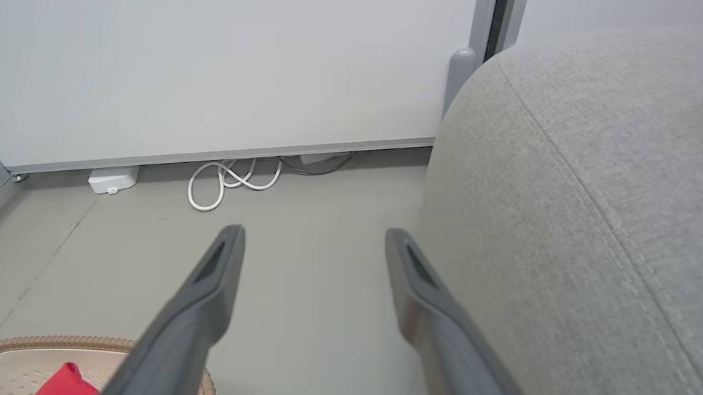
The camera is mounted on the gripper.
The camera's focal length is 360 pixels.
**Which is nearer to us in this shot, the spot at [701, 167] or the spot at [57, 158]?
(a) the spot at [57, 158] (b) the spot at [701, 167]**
(b)

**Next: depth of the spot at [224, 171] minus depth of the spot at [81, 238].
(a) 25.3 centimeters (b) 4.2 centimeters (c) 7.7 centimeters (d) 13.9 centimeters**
(d)

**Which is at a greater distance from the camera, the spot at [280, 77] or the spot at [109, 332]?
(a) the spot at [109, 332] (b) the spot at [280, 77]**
(b)

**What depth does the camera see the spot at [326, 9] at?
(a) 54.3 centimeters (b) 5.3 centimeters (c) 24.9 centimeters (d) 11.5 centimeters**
(a)

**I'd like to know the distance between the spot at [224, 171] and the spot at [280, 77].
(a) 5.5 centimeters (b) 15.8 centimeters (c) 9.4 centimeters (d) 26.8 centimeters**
(d)

